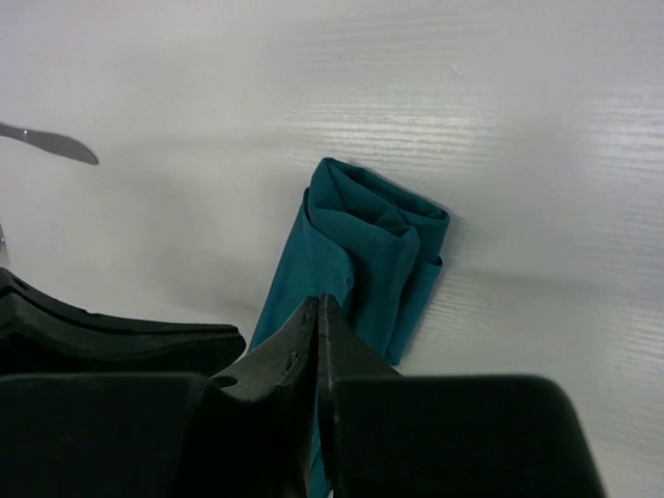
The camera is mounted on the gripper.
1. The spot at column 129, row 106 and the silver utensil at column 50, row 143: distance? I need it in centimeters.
Approximately 11.0 cm.
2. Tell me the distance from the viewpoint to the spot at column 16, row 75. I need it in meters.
Approximately 0.347 m.
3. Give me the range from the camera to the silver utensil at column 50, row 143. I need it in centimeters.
Approximately 34.5 cm.
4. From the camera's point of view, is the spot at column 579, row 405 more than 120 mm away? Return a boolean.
True
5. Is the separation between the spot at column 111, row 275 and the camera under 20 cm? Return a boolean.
False
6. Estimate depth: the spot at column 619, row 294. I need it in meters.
Approximately 0.173 m.
